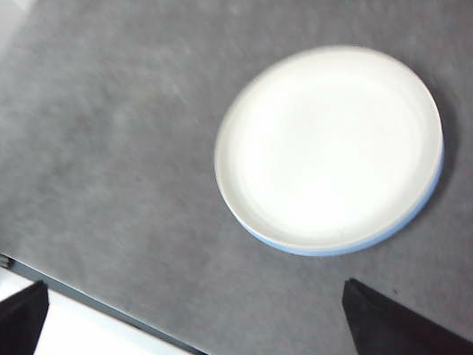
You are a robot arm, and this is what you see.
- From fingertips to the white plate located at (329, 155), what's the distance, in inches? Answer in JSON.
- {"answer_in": 12.1}
